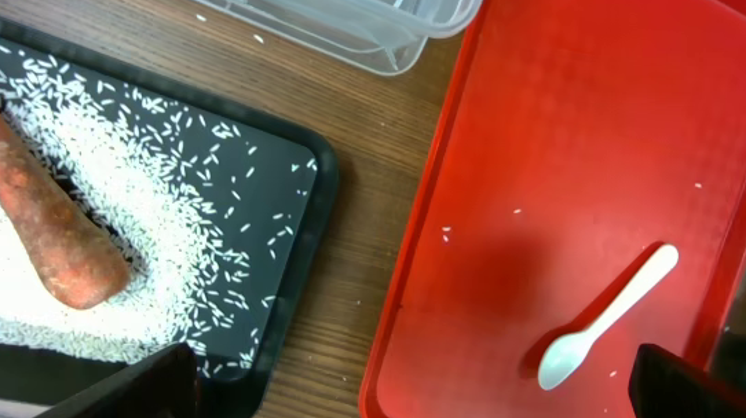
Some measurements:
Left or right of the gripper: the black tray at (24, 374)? That's left.
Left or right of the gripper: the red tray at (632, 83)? That's right.
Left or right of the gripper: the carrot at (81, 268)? That's left.
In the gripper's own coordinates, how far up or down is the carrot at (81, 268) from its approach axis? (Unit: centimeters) The up/down offset of the carrot at (81, 268) from the tool axis, in the tool frame, is 5.7 centimeters down.
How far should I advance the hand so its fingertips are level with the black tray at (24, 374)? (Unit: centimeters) Looks like 11.3 centimeters.
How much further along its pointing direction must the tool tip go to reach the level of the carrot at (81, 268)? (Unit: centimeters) Still 12.2 centimeters.
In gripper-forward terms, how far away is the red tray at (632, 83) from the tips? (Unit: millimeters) I'd say 278 millimeters.
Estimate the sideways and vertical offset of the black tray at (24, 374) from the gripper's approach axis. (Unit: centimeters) You'd move 22.3 centimeters to the left and 12.3 centimeters down.
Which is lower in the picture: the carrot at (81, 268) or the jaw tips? In the picture, the jaw tips appear lower than the carrot at (81, 268).
